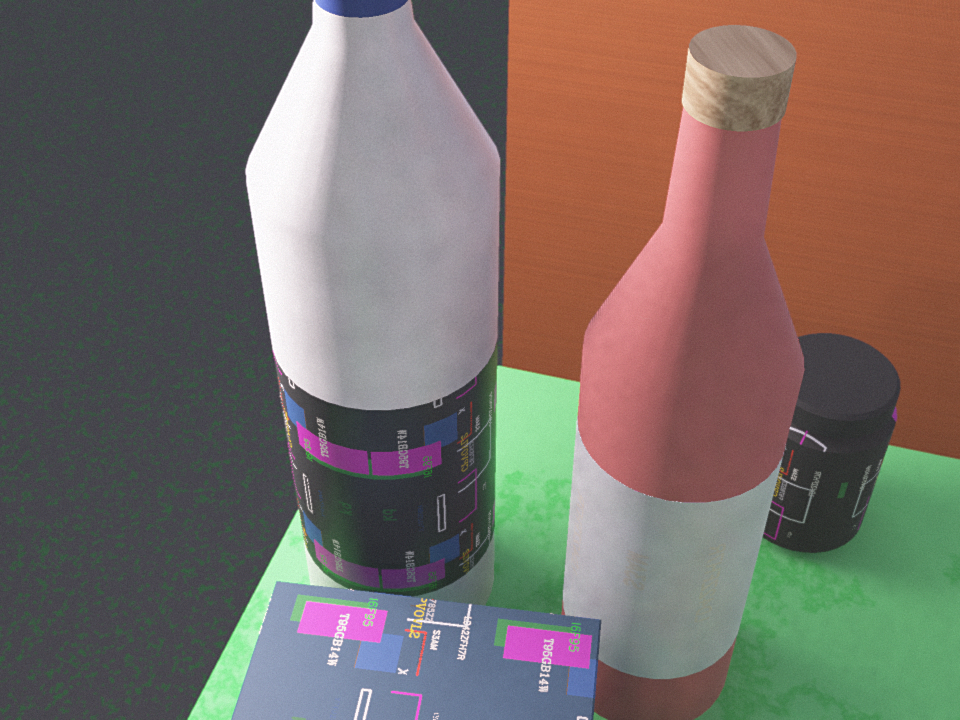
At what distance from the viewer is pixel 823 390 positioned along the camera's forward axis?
530mm

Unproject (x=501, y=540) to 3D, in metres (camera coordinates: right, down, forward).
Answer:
(0.011, 0.089, 0.591)

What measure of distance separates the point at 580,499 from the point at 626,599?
0.143 ft

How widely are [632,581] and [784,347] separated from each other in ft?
0.37

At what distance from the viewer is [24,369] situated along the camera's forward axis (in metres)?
1.89

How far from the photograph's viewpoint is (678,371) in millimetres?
384

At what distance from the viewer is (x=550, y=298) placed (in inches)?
40.94

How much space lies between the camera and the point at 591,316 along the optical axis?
104.0 cm

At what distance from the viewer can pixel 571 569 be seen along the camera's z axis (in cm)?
48.5

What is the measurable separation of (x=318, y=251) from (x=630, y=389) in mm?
112

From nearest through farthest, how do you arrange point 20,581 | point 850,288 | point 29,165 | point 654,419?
point 654,419 < point 850,288 < point 20,581 < point 29,165

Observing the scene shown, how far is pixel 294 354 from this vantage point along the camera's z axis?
0.44m

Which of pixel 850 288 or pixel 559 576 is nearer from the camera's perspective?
pixel 559 576

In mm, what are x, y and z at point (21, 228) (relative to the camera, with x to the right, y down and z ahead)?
(-824, -236, 2161)

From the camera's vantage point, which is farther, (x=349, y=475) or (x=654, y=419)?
(x=349, y=475)

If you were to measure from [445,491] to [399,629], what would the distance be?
0.06m

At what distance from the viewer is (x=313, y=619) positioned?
18.27 inches
